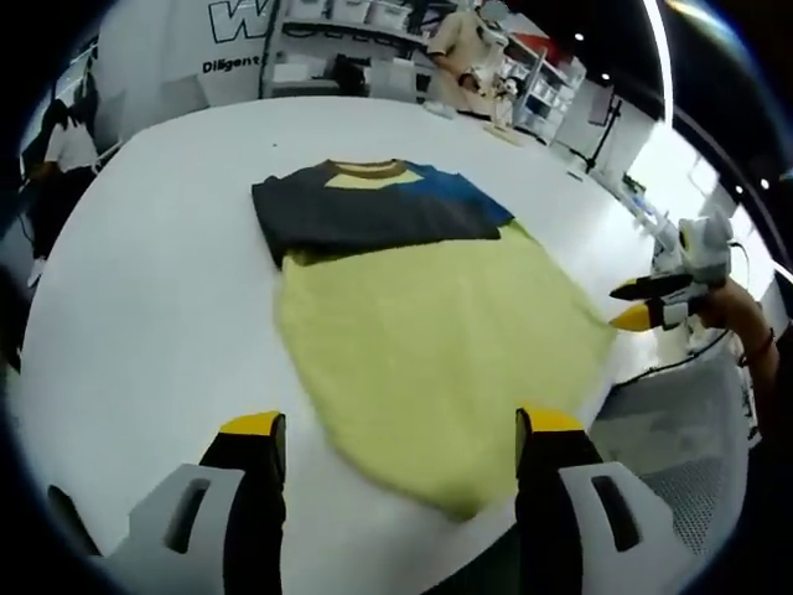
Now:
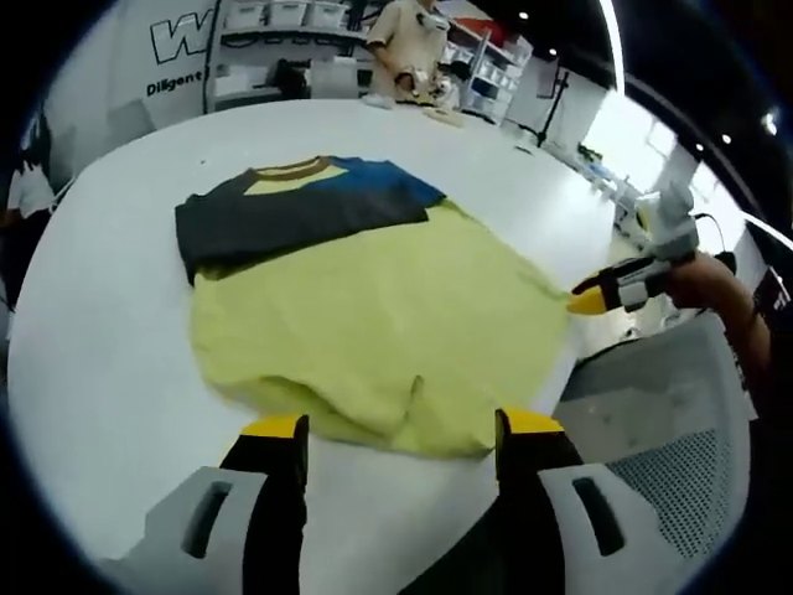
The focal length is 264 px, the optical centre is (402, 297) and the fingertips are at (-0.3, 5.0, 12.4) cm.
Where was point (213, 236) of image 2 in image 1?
[301, 221]
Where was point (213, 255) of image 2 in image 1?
[305, 241]
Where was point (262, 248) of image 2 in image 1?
[351, 242]
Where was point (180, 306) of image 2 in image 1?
[265, 287]
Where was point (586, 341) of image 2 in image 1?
[623, 367]
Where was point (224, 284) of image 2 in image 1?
[314, 271]
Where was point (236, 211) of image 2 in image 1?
[321, 200]
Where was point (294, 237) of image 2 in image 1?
[381, 236]
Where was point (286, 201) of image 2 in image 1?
[369, 199]
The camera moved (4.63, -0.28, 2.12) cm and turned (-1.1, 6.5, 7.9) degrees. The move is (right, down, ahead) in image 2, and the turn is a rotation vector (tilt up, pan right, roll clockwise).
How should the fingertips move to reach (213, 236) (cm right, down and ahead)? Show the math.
Match in image 1: (301, 221)
Lens distortion: too large to triangulate
Depth by eye ≈ 20.3 cm
Right of the camera ≈ -18.4 cm
Down from the camera ≈ -5.9 cm
From the fingertips = (right, down, depth) − fingertips = (-18.4, -5.9, 20.3) − (-0.3, 5.0, 12.4) = (-18.1, -10.9, 7.9) cm
Between the fingers? no
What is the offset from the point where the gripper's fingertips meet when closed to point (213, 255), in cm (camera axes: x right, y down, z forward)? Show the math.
Match in image 1: (305, 241)
Lens distortion: too large to triangulate
Depth by eye ≈ 18.2 cm
Right of the camera ≈ -16.2 cm
Down from the camera ≈ -3.5 cm
From the fingertips = (right, down, depth) − fingertips = (-16.2, -3.5, 18.2) − (-0.3, 5.0, 12.4) = (-15.9, -8.5, 5.8) cm
Between the fingers? no
